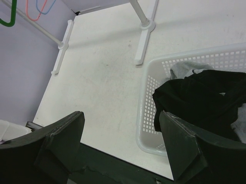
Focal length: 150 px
- From where this photo was taken, how far away is the grey garment near <180, 70>? No need to be exact.
- Approximately 39 centimetres
- From where this photo was taken, how far away is the spot at pixel <9, 176>? No need to be exact.
- Approximately 5 centimetres
- From where this photo was taken, how far away is the spot at pixel <145, 123>? No need to be exact.
- Approximately 41 centimetres
- From where this photo was taken, how far away is the spot at pixel <32, 46>? No need to be exact.
- Approximately 80 centimetres
- From where this photo was taken, how far away is the spot at pixel <182, 115>? No need to be exact.
- Approximately 28 centimetres
- From where this photo was taken, how far away is the spot at pixel <80, 147>? No need to be exact.
- Approximately 59 centimetres
- Report the depth difference of the spot at pixel <90, 17> with respect to the spot at pixel <78, 88>. No need to be exact.
- Approximately 16 centimetres
